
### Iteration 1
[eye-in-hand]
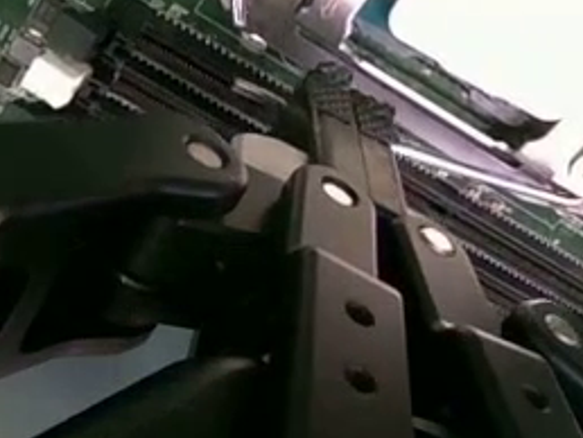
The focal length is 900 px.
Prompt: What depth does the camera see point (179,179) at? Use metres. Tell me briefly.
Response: Maybe 0.104 meters.

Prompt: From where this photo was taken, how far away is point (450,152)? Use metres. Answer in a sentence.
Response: I'd estimate 0.174 meters.

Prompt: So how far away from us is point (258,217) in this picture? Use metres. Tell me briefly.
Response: 0.114 meters.


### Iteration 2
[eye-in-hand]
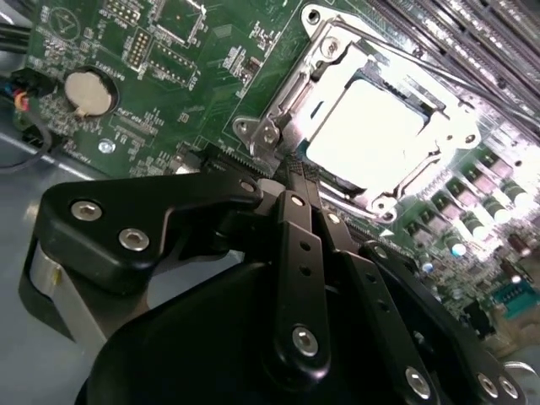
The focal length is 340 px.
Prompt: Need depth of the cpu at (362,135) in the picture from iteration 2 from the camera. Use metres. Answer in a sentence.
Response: I'd estimate 0.152 meters.

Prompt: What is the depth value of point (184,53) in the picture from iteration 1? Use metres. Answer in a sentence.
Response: I'd estimate 0.160 meters.


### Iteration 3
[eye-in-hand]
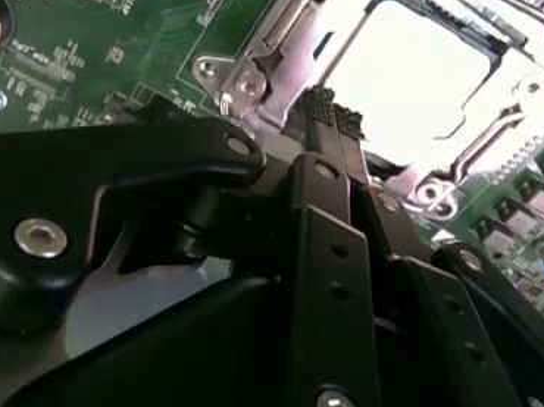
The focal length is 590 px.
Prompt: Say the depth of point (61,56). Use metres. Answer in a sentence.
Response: I'd say 0.174 meters.

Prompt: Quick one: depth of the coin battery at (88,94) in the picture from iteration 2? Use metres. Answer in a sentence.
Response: It's about 0.148 meters away.

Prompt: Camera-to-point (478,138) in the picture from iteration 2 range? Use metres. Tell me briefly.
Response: Looks like 0.158 meters.

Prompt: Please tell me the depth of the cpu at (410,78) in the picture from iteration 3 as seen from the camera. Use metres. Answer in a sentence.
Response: It's roughly 0.165 meters from the lens.

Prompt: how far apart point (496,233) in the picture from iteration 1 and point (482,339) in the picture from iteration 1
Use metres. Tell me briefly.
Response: 0.087 meters

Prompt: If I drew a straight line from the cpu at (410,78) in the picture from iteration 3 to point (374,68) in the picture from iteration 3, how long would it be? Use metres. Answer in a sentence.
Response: They're about 0.011 meters apart.

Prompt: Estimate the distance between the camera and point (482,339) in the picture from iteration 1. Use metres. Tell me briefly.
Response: Estimated at 0.100 meters.

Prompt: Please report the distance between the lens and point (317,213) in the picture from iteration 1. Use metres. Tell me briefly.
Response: Estimated at 0.110 meters.

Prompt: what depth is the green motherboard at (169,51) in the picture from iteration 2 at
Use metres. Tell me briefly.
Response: 0.142 meters.

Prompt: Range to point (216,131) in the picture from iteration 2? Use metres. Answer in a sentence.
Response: The camera is 0.162 meters from point (216,131) in the picture from iteration 2.

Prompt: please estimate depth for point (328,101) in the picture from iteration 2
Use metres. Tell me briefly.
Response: Roughly 0.145 meters.

